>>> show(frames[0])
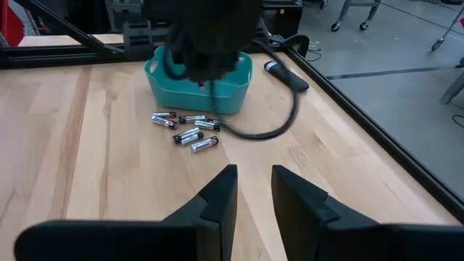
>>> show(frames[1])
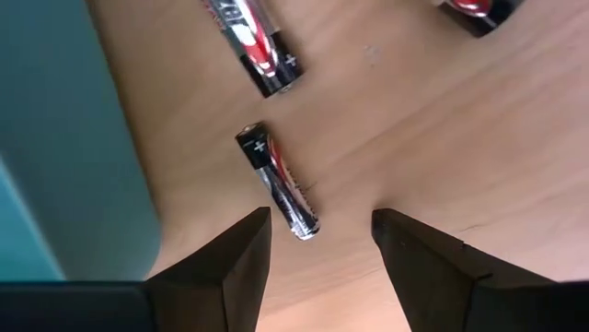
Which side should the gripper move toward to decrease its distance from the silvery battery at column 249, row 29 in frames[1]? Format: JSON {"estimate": "left"}
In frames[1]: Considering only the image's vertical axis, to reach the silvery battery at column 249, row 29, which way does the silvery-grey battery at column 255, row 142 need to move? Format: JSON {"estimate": "up"}
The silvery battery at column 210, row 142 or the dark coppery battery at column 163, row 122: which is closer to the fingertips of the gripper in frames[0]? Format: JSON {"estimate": "silvery battery"}
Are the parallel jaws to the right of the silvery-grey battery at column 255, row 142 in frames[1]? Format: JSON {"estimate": true}
